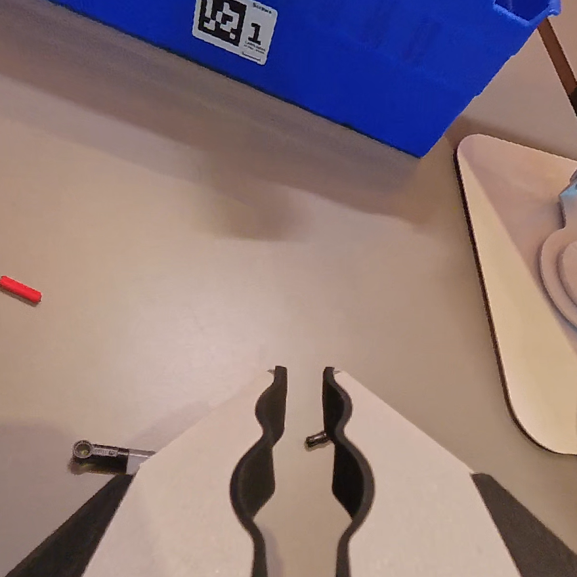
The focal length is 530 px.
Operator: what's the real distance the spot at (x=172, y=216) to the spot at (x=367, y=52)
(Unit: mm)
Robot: Roughly 135 millimetres.
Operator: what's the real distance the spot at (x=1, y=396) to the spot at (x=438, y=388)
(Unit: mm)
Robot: Roughly 199 millimetres.
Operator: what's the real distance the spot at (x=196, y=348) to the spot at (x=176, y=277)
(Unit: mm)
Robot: Roughly 37 millimetres.
